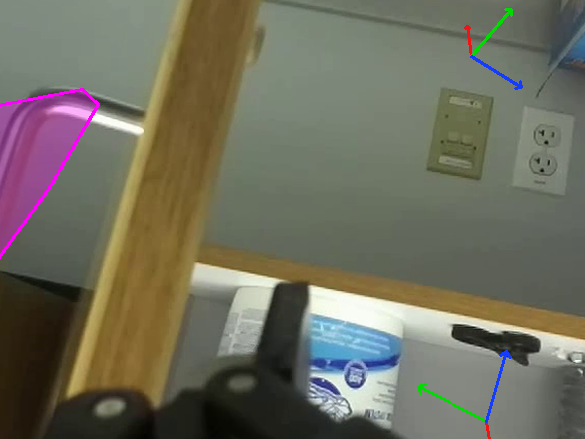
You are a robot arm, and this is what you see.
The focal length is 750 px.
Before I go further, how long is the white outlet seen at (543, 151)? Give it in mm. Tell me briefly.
112 mm or so.
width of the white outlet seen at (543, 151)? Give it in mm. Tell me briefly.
About 73 mm across.
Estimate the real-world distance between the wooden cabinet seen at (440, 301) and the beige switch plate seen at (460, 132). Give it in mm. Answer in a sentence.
It comes to 439 mm.
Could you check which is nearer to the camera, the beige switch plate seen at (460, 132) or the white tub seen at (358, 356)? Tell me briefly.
Going with the white tub.
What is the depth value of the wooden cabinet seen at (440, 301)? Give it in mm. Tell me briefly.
604 mm from the camera.
